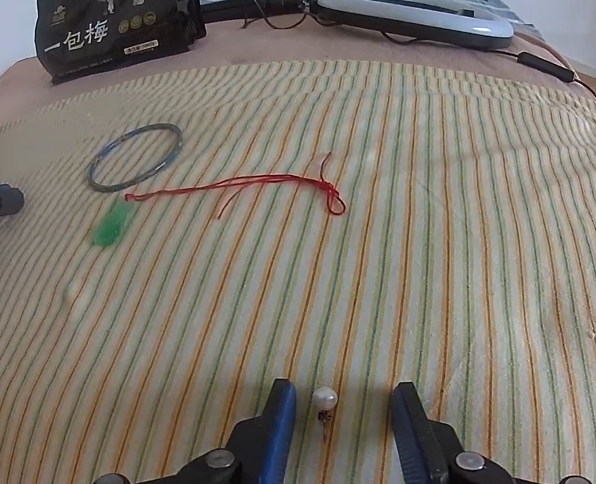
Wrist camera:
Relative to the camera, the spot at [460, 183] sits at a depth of 0.18 meters.
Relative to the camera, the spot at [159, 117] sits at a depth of 0.26 meters.
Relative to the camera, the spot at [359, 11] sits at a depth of 0.34 meters.
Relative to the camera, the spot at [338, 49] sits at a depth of 0.34 meters.
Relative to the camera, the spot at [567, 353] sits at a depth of 0.12 meters.
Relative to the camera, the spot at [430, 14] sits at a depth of 0.32 meters.
